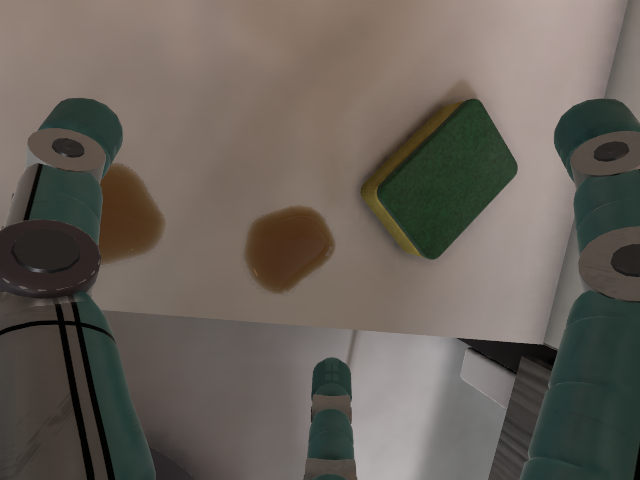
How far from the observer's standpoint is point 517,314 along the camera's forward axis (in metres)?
0.338

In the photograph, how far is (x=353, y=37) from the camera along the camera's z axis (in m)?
0.254

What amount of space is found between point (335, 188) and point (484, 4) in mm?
173

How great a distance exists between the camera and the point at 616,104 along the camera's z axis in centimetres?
8.6

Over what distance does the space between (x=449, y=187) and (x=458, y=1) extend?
134mm

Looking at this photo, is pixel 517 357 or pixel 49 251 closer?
pixel 49 251

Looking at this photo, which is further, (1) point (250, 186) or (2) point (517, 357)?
(2) point (517, 357)

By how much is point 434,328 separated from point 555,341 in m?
0.121

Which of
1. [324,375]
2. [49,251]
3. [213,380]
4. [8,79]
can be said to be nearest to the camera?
[49,251]

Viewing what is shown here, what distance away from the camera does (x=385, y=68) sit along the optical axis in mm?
265

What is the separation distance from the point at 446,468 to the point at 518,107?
51.1cm

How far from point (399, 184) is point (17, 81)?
0.211m

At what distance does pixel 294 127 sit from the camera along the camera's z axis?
249 mm

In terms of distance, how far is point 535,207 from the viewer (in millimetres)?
328

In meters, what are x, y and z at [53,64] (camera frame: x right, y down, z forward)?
(-0.136, -0.090, 0.202)

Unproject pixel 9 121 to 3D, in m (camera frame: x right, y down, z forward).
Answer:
(-0.157, -0.060, 0.199)

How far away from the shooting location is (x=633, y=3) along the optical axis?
32.6 centimetres

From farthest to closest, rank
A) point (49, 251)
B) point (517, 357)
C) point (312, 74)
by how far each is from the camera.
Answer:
point (517, 357), point (312, 74), point (49, 251)

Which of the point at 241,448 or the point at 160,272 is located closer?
the point at 160,272

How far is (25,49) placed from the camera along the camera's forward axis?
19.7 cm

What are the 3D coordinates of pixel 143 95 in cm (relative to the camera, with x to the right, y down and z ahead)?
(-9.7, -8.0, 21.8)

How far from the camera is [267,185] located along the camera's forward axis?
24.9 centimetres

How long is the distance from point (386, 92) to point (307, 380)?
345mm
